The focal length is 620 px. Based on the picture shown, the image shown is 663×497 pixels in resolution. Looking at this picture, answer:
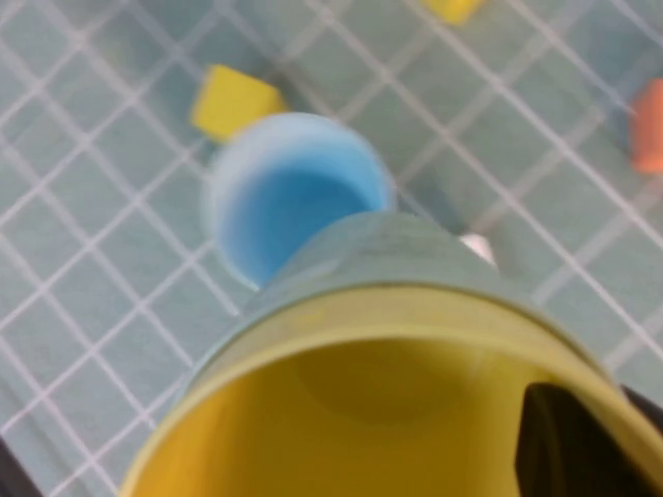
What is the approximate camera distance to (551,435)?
9.5cm

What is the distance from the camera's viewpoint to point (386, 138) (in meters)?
0.348

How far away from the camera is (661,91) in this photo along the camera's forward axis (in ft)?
1.029

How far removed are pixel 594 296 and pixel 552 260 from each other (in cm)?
2.7

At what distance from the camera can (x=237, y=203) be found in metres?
0.271

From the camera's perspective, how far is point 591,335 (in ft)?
1.059

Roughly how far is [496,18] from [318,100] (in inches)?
4.22

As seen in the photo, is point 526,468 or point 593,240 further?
point 593,240

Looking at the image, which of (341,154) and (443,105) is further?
(443,105)

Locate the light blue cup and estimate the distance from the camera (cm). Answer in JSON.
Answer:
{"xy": [295, 198], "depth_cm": 32.3}

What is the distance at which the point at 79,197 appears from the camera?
14.48 inches

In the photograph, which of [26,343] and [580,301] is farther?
[26,343]

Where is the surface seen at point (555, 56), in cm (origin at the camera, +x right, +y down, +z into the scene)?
(12.5, -10.8, 34.1)

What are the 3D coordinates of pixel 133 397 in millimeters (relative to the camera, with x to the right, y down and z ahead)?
(-107, 79, 354)

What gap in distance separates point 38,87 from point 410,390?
31.3 centimetres

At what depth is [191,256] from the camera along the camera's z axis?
14.03 inches

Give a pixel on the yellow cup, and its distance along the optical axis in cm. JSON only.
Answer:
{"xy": [394, 405], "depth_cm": 17.1}

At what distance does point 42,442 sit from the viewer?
14.09 inches

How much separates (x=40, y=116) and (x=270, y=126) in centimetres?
19.7
